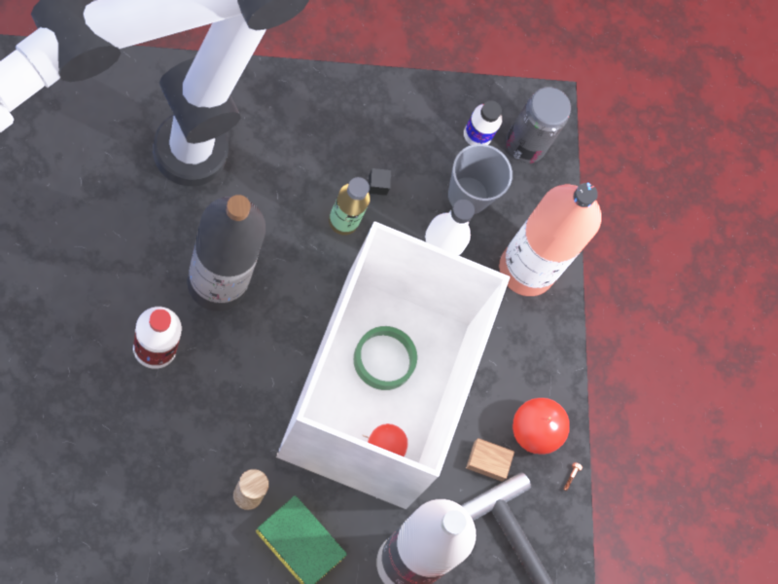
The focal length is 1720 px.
From the camera's point of view, is the hammer at x=510, y=523 more than 4 feet away? Reply YES or NO.
YES.
From the camera's point of view, is the bottle at x=157, y=337 more than 14 feet away? Reply YES or NO.
NO.
From the camera's point of view, is the spot at x=549, y=544 more than 15 feet away? Reply YES or NO.
NO.
From the camera's point of view, is the spot at x=450, y=180 more than 5 feet away? Reply YES or NO.
YES.
From the camera's point of view, is the block at x=490, y=459 more than 14 feet away? Reply YES or NO.
NO.
From the camera's point of view, is the spot at x=489, y=65 more than 6.8 feet away? Reply YES or NO.
YES.
Give the depth of the spot at x=129, y=351 relative to the camera.
8.0 feet.
